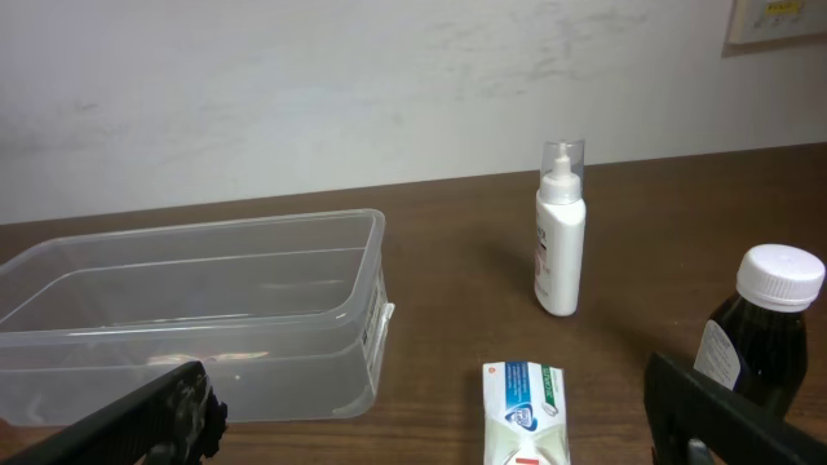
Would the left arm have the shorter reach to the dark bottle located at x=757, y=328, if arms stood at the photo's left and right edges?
No
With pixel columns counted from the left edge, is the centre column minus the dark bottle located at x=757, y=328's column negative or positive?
Negative
